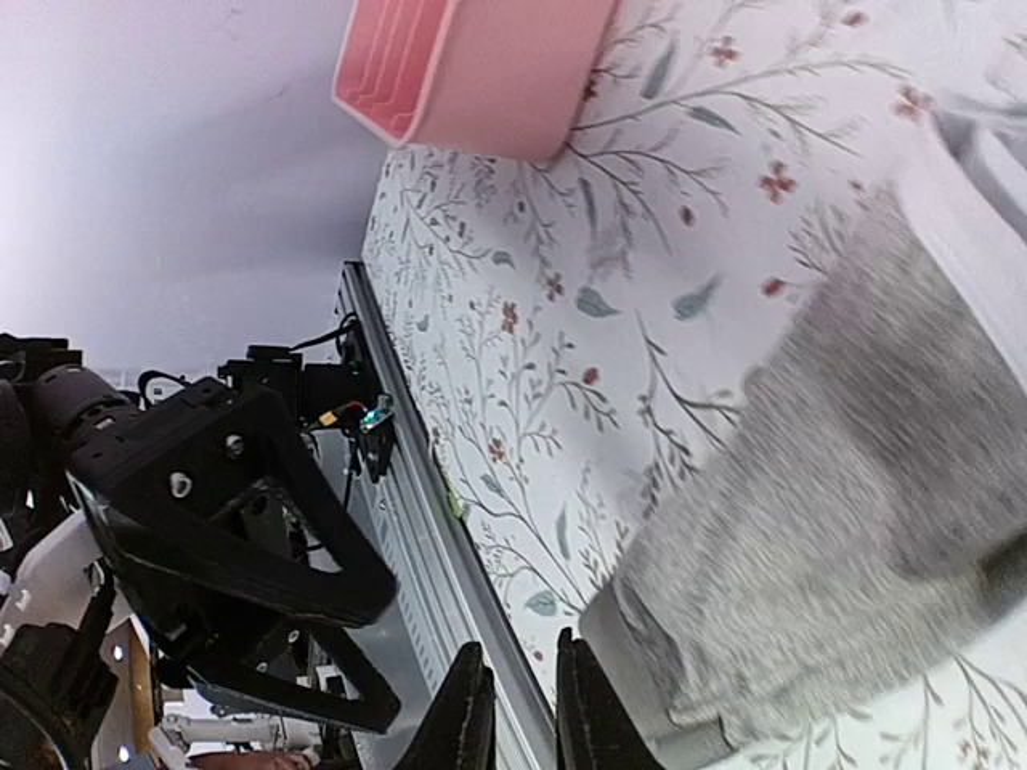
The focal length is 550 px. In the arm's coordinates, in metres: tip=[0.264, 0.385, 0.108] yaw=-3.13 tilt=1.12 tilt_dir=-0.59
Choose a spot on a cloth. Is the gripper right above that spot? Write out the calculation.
Cloth: pixel (767, 605)
Going straight down, the gripper lands at: (771, 579)
Gap right in the picture ≈ 0.000 m
Gap up in the picture ≈ -0.008 m
Picture right, in the arm's axes = (cos(yaw), sin(yaw)) = (cos(-3.13), sin(-3.13)) = (-1.000, -0.012)
Picture up, in the arm's axes = (-sin(yaw), cos(yaw)) = (0.012, -1.000)
Move = gap right × picture right + gap up × picture up = 0.000 × (-1.000, -0.012) + (-0.008) × (0.012, -1.000) = (0.000, 0.008) m
New position = tip + move = (0.264, 0.385) + (0.000, 0.008) = (0.264, 0.393) m
Distance to move = √(0.000² + 0.008²) = 0.008 m
Lined up (within 0.02 m)? 0.008 < 0.02, so yes
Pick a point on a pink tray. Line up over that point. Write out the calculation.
Pink tray: pixel (472, 76)
Going straight down, the gripper lands at: (771, 579)
Gap right in the picture ≈ -0.097 m
Gap up in the picture ≈ 0.198 m
Picture right, in the arm's axes = (cos(yaw), sin(yaw)) = (cos(-3.13), sin(-3.13)) = (-1.000, -0.012)
Picture up, in the arm's axes = (-sin(yaw), cos(yaw)) = (0.012, -1.000)
Move = gap right × picture right + gap up × picture up = -0.097 × (-1.000, -0.012) + 0.198 × (0.012, -1.000) = (0.099, -0.197) m
New position = tip + move = (0.264, 0.385) + (0.099, -0.197) = (0.363, 0.188) m
Distance to move = √(0.099² + (-0.197)²) = 0.220 m
Lined up already (within 0.02 m)? 0.220 ≥ 0.02, so no
